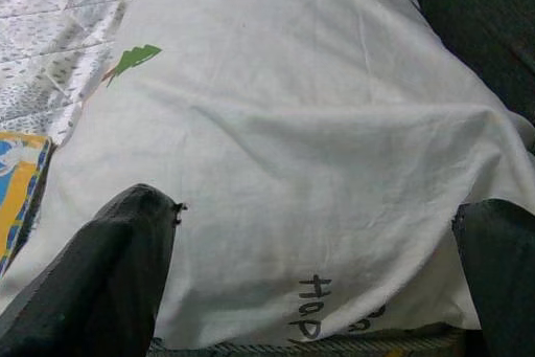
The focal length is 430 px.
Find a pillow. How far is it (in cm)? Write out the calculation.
Location: (287, 97)
Endpoints: (67, 145), (524, 145)
Apparent span = 524 − 67 = 457 px
Physical span ≈ 28.2 cm
Distance = focal length × physical span ÷ apparent span = 430 × 28.2 ÷ 457 = 26.5 cm
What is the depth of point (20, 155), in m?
0.406
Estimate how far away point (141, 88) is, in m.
0.284
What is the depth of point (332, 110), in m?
0.240
